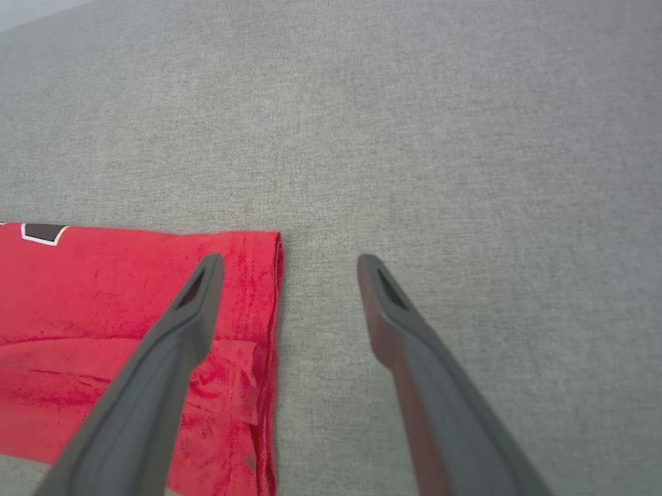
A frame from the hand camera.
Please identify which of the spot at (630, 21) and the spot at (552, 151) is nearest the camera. spot at (552, 151)
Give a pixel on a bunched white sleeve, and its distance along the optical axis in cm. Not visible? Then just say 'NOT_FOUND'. NOT_FOUND
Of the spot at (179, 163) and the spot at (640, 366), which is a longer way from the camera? spot at (179, 163)
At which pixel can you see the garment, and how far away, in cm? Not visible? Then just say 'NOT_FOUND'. (53, 311), 19 cm
